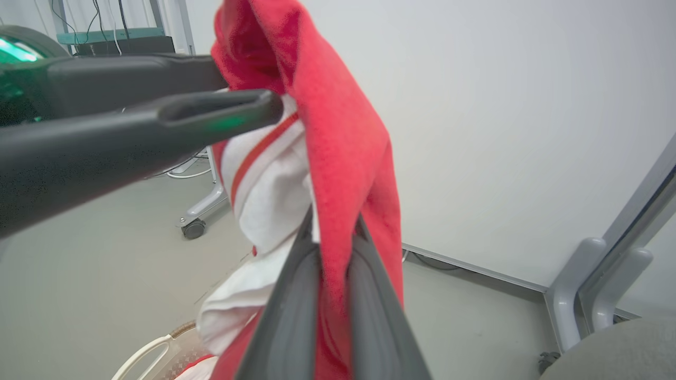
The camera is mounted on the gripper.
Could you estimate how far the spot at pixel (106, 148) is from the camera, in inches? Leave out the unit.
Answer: 1.9
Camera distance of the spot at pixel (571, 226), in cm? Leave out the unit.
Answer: 47.9
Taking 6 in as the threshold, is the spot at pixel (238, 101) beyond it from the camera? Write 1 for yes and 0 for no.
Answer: 0
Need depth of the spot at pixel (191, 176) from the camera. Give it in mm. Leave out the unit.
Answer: 1073
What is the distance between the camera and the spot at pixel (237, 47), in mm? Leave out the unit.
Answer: 82
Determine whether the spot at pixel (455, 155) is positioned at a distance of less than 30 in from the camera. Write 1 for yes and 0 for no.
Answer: 1
